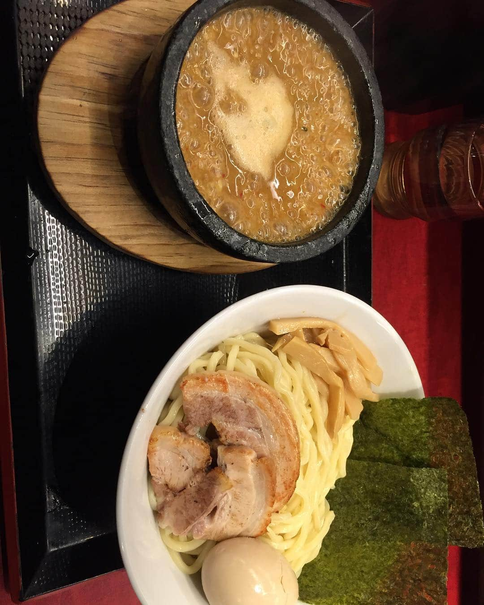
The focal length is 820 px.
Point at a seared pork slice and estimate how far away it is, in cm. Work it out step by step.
Location: (245, 420)
Edges: (190, 374), (299, 468)
Size in pixels = sqrt((299 - 190)^2 + (468 - 374)^2) = 144 px
Real size ≈ 8.0 cm
Distance = focal length * real size / size in pixels = 820 * 8.0 / 144 = 45.6 cm
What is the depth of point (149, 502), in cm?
43.8
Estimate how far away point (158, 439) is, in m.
0.44
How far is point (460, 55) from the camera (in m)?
0.56
